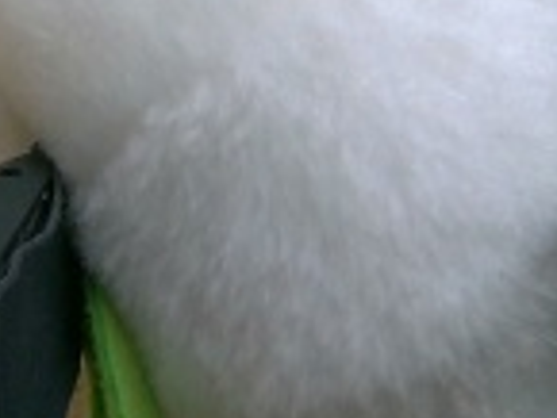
what depth is point [412, 109] at
Use centimetres.
Approximately 9.3 cm.
Depth to point [286, 270], please. Use centimetres.
Approximately 9.4 cm.
what's the real distance point [147, 174] to point [17, 47]
Use centimetres.
Approximately 2.2 cm.
Is point [17, 47] less than 7.3 cm out from the lens?
Nope.
How far away does point [147, 174] sit from the point where this was shot? Use centimetres.
Approximately 9.6 cm.
